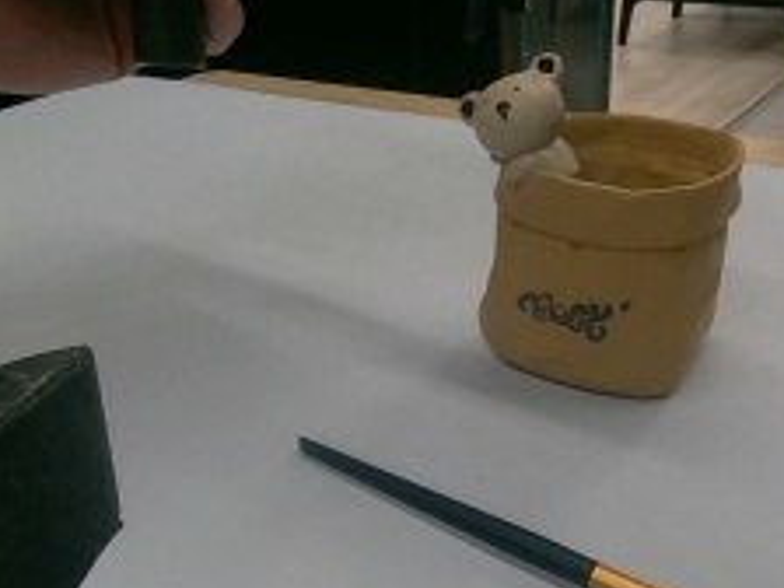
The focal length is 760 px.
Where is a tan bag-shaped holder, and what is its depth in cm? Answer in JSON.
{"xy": [610, 243], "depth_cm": 23.0}
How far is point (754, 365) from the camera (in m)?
0.28
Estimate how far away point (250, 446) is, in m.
0.26
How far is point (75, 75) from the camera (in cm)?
27.6
